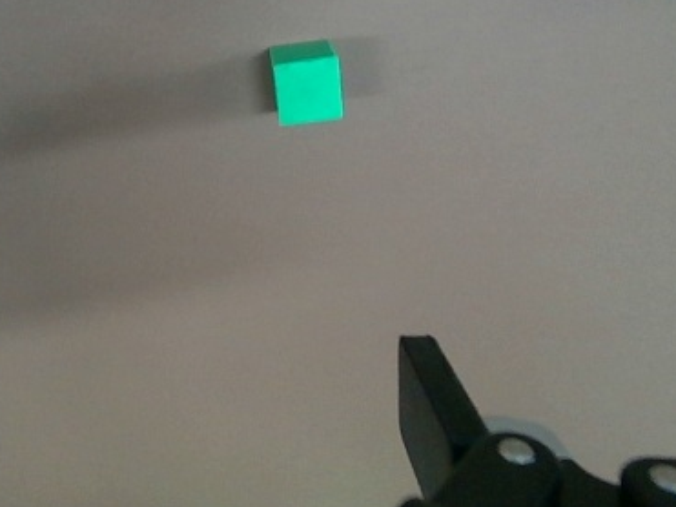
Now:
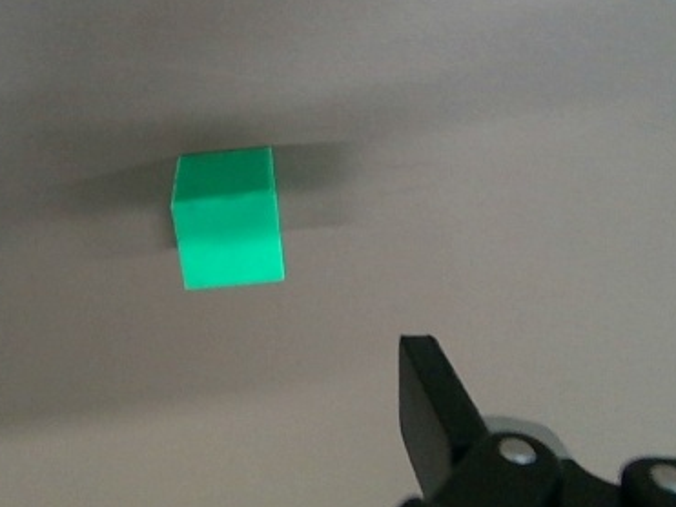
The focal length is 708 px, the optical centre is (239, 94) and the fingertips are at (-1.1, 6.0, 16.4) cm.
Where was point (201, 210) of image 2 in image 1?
[291, 70]
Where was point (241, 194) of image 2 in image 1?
[316, 59]
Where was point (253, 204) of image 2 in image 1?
[324, 65]
